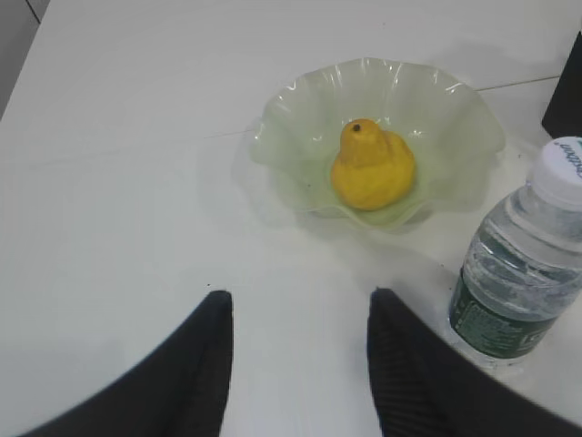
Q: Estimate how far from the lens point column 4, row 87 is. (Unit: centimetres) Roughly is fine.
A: 103 centimetres
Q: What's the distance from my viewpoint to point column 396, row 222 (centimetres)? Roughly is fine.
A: 36 centimetres
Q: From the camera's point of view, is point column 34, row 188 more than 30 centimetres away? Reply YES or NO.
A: YES
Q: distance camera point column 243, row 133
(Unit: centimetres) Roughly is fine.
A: 50 centimetres
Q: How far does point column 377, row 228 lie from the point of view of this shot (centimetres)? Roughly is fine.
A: 37 centimetres
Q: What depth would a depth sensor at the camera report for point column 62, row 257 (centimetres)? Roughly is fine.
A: 41 centimetres
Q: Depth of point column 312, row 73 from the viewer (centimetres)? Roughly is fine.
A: 46 centimetres
